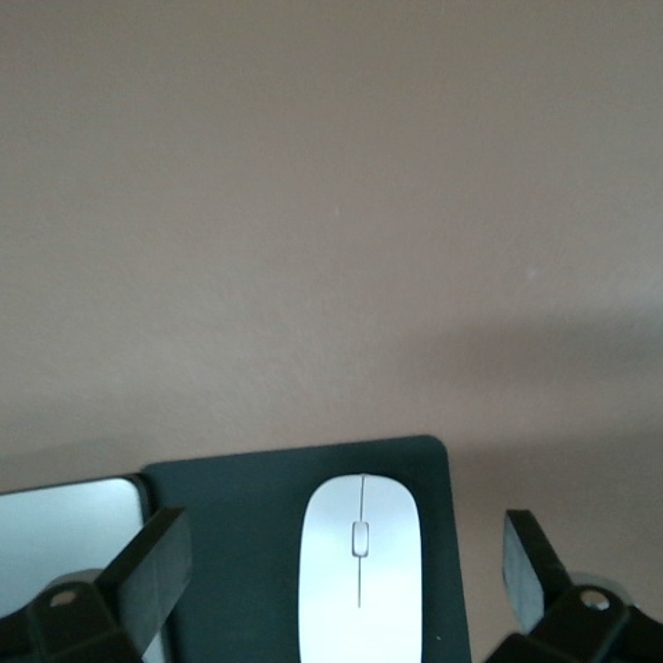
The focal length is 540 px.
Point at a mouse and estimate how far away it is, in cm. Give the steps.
Position in the image: (362, 531)
Edge pixels: (300, 568), (420, 568)
Size in the image = 420 - 300 = 120 px
Actual size: about 5.9 cm
Distance = focal length * actual size / size in the image = 540 * 5.9 / 120 = 26.6 cm
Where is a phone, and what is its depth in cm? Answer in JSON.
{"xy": [3, 546], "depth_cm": 26.9}
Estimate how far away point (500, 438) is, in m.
0.265
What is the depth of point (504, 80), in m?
0.270
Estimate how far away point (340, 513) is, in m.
0.261
